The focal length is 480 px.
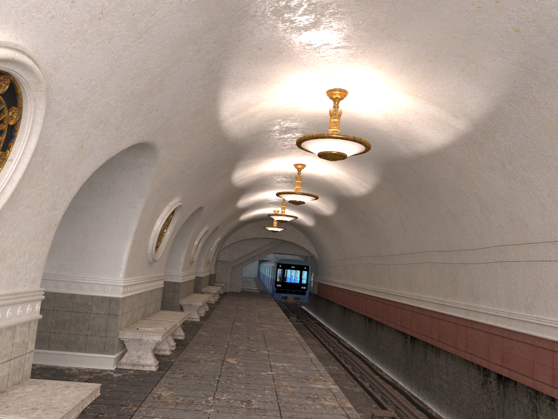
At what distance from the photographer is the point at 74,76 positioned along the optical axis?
326cm

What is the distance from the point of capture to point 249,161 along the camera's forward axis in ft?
33.3

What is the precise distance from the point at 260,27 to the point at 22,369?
356 cm

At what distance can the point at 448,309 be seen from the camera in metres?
9.16

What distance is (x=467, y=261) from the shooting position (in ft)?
27.3

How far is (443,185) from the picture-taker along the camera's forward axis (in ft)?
26.1

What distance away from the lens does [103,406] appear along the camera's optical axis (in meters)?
4.99

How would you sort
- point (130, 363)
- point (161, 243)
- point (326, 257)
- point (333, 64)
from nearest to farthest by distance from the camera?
1. point (333, 64)
2. point (130, 363)
3. point (161, 243)
4. point (326, 257)

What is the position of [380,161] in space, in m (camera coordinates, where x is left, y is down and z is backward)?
(-1.92, -0.91, -9.12)

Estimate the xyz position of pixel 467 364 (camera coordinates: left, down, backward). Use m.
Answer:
(-3.29, 2.70, -8.42)

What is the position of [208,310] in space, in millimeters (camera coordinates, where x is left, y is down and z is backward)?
(2286, 3275, -15655)

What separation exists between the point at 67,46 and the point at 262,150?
6608 mm

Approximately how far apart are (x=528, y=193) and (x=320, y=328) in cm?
1534

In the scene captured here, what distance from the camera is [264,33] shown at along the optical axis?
462 cm

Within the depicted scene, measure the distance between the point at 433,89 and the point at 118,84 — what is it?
12.2 ft

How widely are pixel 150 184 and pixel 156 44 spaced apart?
9.66ft

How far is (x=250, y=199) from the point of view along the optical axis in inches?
640

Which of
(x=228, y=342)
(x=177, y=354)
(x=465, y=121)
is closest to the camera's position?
(x=465, y=121)

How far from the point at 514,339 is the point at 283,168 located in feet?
21.4

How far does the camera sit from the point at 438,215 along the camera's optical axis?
29.0 feet

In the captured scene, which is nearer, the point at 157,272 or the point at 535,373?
the point at 535,373

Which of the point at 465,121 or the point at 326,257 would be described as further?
the point at 326,257

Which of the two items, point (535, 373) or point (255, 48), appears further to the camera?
point (535, 373)
